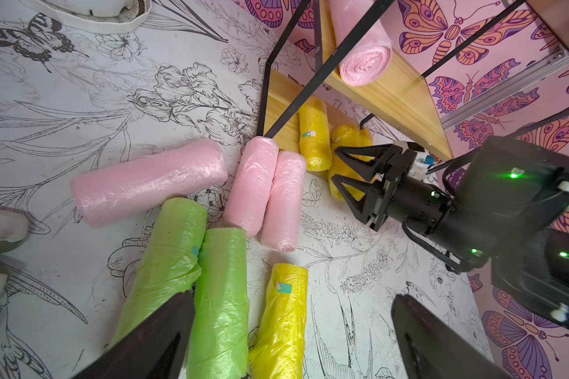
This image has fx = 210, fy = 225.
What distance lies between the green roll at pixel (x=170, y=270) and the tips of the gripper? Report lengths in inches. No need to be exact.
6
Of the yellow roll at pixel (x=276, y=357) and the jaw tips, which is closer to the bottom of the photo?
the yellow roll at pixel (x=276, y=357)
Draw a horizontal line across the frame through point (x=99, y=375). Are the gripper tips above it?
yes
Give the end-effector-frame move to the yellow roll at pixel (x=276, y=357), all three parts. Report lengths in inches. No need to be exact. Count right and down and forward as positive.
(-1, 7, 2)
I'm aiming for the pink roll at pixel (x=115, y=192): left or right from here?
left
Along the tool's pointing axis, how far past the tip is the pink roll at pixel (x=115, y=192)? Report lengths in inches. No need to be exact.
4
